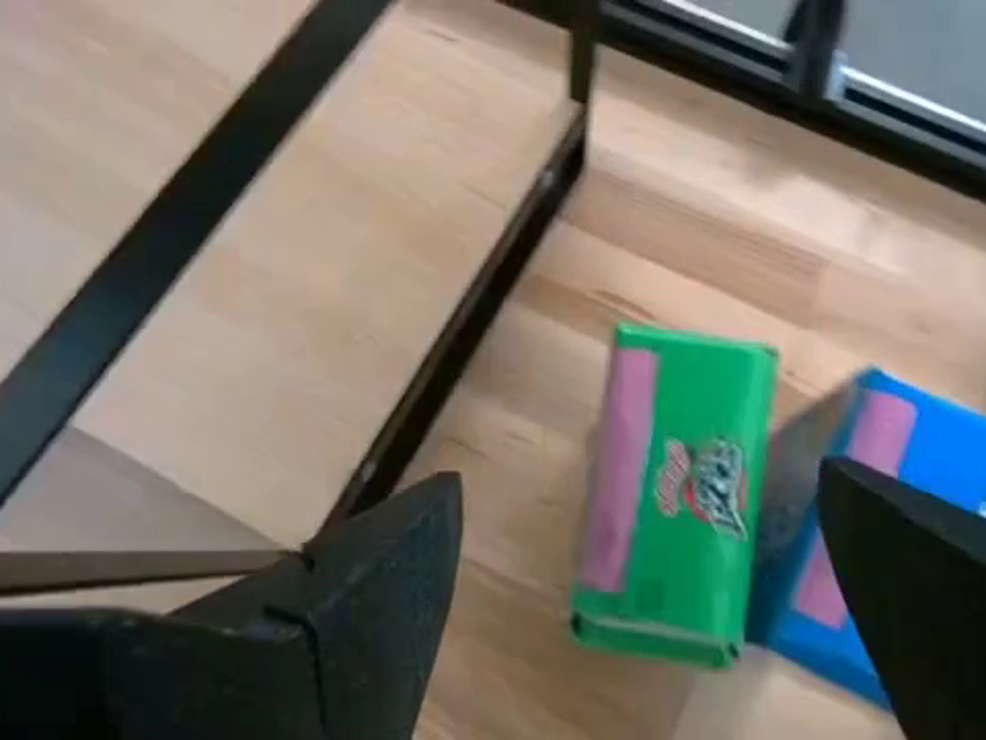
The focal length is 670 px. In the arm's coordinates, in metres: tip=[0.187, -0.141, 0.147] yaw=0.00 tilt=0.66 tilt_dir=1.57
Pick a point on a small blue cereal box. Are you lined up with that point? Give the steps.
Small blue cereal box: at (956, 457)
Going straight down, the gripper lands at: (633, 507)
Gap right in the image ≈ 0.076 m
Gap up in the image ≈ 0.012 m
Image right, in the arm's axes = (cos(yaw), sin(yaw)) = (cos(0.00), sin(0.00)) = (1.000, 0.000)
Image up, in the arm's axes = (-sin(yaw), cos(yaw)) = (0.000, 1.000)
Move = gap right × image right + gap up × image up = 0.076 × (1.000, 0.000) + 0.012 × (0.000, 1.000) = (0.076, 0.012) m
New position = tip + move = (0.187, -0.141) + (0.076, 0.012) = (0.263, -0.129) m
Length of the move = √(0.076² + 0.012²) = 0.077 m
Lined up (within 0.02 m)? 0.077 ≥ 0.02, so no
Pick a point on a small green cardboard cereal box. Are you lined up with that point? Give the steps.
Small green cardboard cereal box: at (674, 494)
Going straight down, the gripper lands at: (633, 507)
Gap right in the image ≈ 0.009 m
Gap up in the image ≈ 0.003 m
Image right, in the arm's axes = (cos(yaw), sin(yaw)) = (cos(0.00), sin(0.00)) = (1.000, 0.000)
Image up, in the arm's axes = (-sin(yaw), cos(yaw)) = (0.000, 1.000)
Move = gap right × image right + gap up × image up = 0.009 × (1.000, 0.000) + 0.003 × (0.000, 1.000) = (0.009, 0.003) m
New position = tip + move = (0.187, -0.141) + (0.009, 0.003) = (0.196, -0.138) m
Length of the move = √(0.009² + 0.003²) = 0.009 m
Lined up (within 0.02 m)? 0.009 < 0.02, so yes
